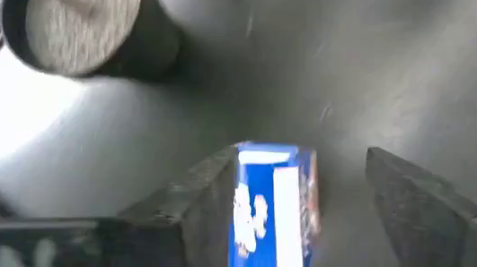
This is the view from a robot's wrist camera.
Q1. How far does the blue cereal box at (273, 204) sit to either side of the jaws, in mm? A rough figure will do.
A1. Left 12 mm.

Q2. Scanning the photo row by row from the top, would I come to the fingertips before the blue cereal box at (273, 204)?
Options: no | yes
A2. yes

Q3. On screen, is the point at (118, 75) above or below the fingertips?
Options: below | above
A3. above

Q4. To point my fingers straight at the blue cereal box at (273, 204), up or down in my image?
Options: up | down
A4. down

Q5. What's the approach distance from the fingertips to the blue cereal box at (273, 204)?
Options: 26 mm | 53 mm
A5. 26 mm

